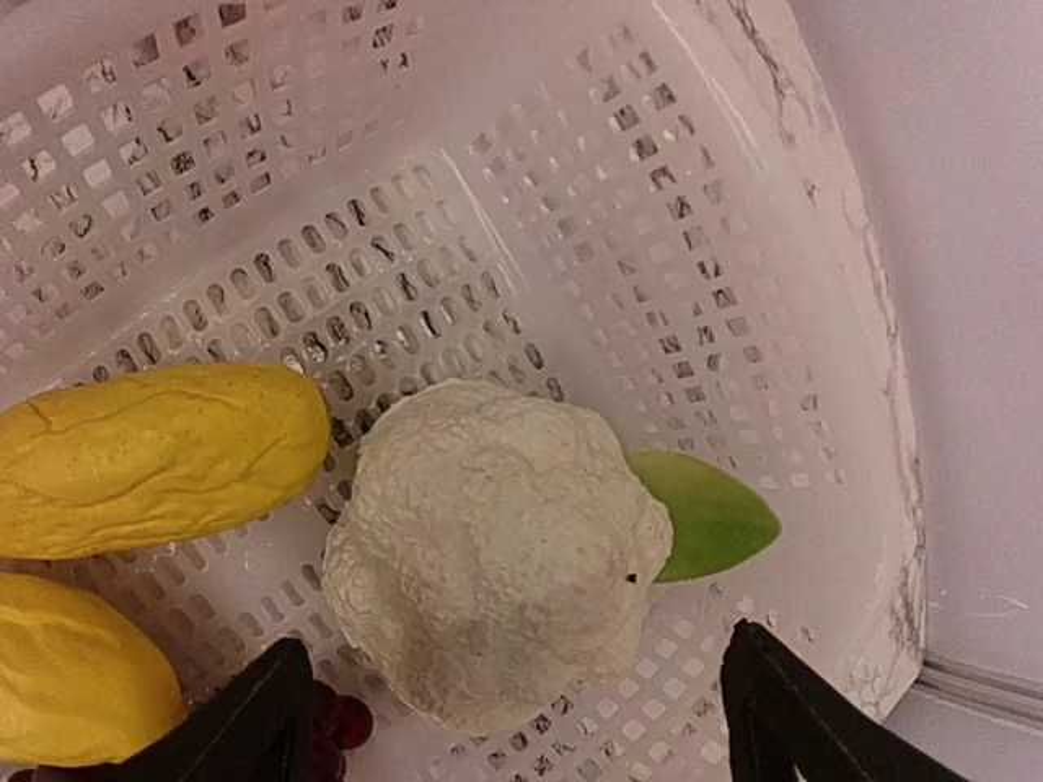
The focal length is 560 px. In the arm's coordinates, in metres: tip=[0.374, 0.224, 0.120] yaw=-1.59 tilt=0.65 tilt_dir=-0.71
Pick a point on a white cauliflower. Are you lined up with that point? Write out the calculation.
White cauliflower: pixel (497, 546)
Where the gripper would land if lowered vertically: (440, 604)
Gap right in the image ≈ 0.014 m
Gap up in the image ≈ 0.015 m
Image right, in the arm's axes = (cos(yaw), sin(yaw)) = (cos(-1.59), sin(-1.59)) = (-0.019, -1.000)
Image up, in the arm's axes = (-sin(yaw), cos(yaw)) = (1.000, -0.019)
Move = gap right × image right + gap up × image up = 0.014 × (-0.019, -1.000) + 0.015 × (1.000, -0.019) = (0.015, -0.014) m
Goal = tip + move = (0.374, 0.224) + (0.015, -0.014) = (0.389, 0.210) m
Length of the move = √(0.015² + (-0.014)²) = 0.021 m
Lined up (within 0.02 m)? 0.021 ≥ 0.02, so no
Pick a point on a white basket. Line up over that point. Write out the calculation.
White basket: pixel (545, 199)
Where the gripper would land if lowered vertically: (440, 604)
Gap right in the image ≈ 0.051 m
Gap up in the image ≈ 0.120 m
Image right, in the arm's axes = (cos(yaw), sin(yaw)) = (cos(-1.59), sin(-1.59)) = (-0.019, -1.000)
Image up, in the arm's axes = (-sin(yaw), cos(yaw)) = (1.000, -0.019)
Move = gap right × image right + gap up × image up = 0.051 × (-0.019, -1.000) + 0.120 × (1.000, -0.019) = (0.119, -0.053) m
Goal = tip + move = (0.374, 0.224) + (0.119, -0.053) = (0.493, 0.171) m
Length of the move = √(0.119² + (-0.053)²) = 0.130 m
Lined up before moving (within 0.02 m)? 0.130 ≥ 0.02, so no
